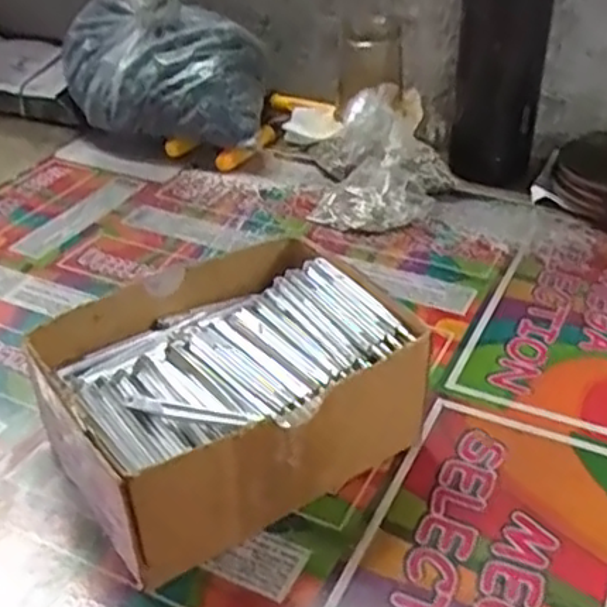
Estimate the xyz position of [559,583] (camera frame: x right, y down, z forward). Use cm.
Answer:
(10.9, 11.9, 35.0)

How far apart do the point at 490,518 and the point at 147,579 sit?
15.6cm

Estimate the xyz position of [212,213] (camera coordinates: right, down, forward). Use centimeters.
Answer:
(-6.8, -6.7, 61.0)

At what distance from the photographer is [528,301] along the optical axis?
0.521 m

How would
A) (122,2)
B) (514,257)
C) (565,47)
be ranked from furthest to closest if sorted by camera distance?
(122,2) > (565,47) > (514,257)

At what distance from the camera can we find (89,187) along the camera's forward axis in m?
0.637

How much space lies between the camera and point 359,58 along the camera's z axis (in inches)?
26.77

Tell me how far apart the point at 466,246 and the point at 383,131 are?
0.103 m

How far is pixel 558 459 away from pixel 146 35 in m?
0.466

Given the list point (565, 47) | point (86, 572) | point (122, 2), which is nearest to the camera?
point (86, 572)

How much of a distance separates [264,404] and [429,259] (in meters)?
0.230

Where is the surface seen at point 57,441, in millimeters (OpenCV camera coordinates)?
(-123, 69, 411)

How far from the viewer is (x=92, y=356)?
41.1 cm

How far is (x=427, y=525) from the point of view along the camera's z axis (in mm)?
377

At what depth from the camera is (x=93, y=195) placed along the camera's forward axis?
24.70 inches

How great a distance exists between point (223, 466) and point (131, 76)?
0.414 meters

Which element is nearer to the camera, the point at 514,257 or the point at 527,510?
the point at 527,510

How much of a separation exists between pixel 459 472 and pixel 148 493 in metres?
0.161

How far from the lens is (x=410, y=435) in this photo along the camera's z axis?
41.0 centimetres

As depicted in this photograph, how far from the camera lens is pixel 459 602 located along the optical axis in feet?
1.135

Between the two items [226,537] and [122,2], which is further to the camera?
[122,2]

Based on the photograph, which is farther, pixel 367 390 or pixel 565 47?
pixel 565 47

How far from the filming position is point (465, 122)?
632mm
